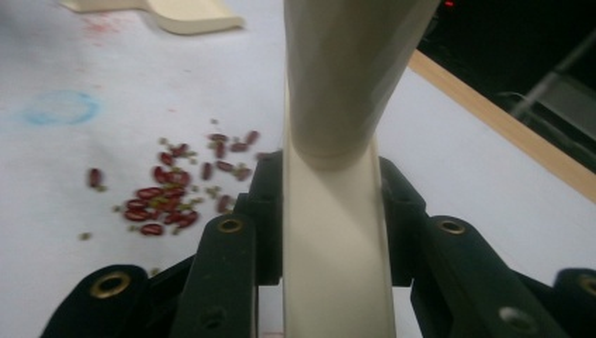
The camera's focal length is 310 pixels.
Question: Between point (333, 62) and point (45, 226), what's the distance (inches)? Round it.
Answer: 9 in

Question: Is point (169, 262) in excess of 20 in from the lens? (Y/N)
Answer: N

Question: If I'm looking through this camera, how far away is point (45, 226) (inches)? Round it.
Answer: 8 in

